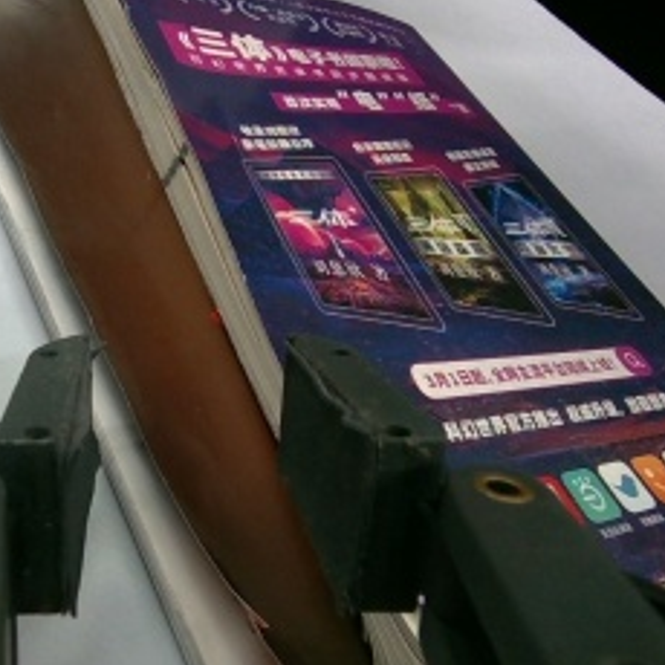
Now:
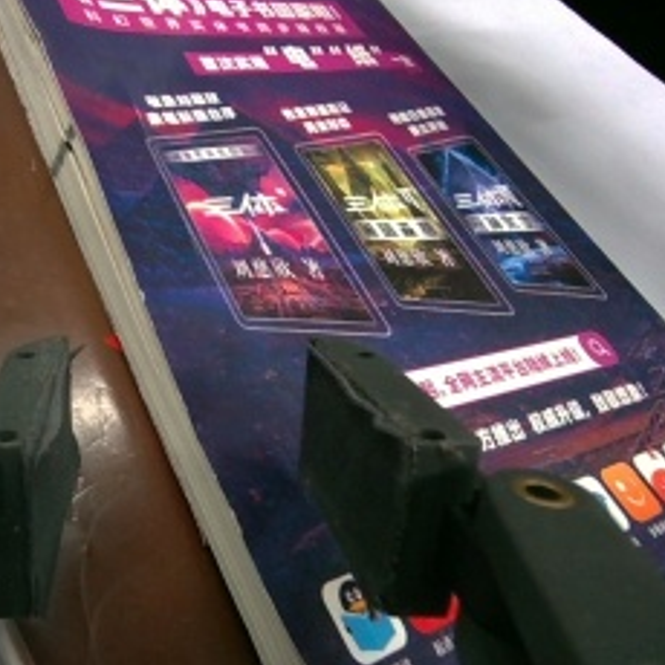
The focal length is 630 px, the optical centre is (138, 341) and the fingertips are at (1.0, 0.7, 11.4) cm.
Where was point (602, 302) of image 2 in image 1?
[639, 323]
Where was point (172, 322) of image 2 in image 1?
[267, 301]
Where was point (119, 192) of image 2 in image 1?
[224, 198]
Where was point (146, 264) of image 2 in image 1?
[246, 255]
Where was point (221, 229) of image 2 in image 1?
[303, 235]
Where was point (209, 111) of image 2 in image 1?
[292, 141]
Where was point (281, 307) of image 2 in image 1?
[353, 300]
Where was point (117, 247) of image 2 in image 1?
[223, 240]
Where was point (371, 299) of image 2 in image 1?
[429, 300]
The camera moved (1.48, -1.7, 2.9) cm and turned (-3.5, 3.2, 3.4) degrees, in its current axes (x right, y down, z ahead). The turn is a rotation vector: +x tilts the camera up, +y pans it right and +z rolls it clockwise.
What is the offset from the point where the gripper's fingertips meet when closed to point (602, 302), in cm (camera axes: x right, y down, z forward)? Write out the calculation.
In image 1: (639, 323)
Lens distortion: small
With the camera's turn undone = (639, 323) rotated by (3.5, -3.2, -3.4) degrees = (583, 258)
Shift in y = 258 − 302 = -44 px
Pixels from centre = 258 − 341 = -83 px
Depth = (focal length × move down − pixels from centre × move ahead) / shift = (630 × (-1.7) − (-83) × 2.9) / (-44) = (-1071 − (-240.7)) / (-44) = -830.3 / (-44) = 18.9 cm
Right of the camera ≈ 14.1 cm
Down from the camera ≈ -1.2 cm
Offset = (right, down, depth) − fingertips = (14.1, -1.2, 18.9) − (1.0, 0.7, 11.4) = (13.1, -1.9, 7.5) cm
Would the fingertips close on that exact spot? no
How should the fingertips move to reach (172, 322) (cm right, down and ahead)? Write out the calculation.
In image 1: (267, 301)
Lens distortion: small
With the camera's turn undone = (267, 301) rotated by (3.5, -3.2, -3.4) degrees = (228, 256)
Shift in y = 256 − 322 = -66 px
Pixels from centre = 256 − 341 = -85 px
Depth = (focal length × move down − pixels from centre × move ahead) / shift = (630 × (-1.7) − (-85) × 2.9) / (-66) = (-1071 − (-246.5)) / (-66) = -824.5 / (-66) = 12.5 cm
Right of the camera = (x − centre x) × depth / focal length = (172 − 138) × 12.5 / 630 = 0.7 cm
Down from the camera = (y − centre y) × depth / focal length = (322 − 341) × 12.5 / 630 = -0.4 cm
Offset = (right, down, depth) − fingertips = (0.7, -0.4, 12.5) − (1.0, 0.7, 11.4) = (-0.3, -1.1, 1.1) cm
Would the fingertips close on that exact spot? maybe
